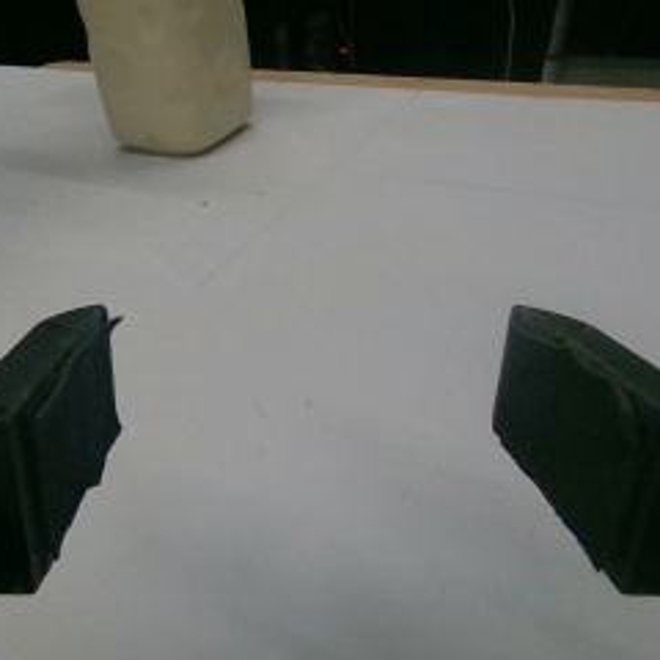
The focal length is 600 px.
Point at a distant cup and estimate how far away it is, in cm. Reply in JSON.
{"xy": [174, 72], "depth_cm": 34.0}
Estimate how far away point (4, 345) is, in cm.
23.8
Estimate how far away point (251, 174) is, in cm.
34.5
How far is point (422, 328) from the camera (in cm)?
21.9
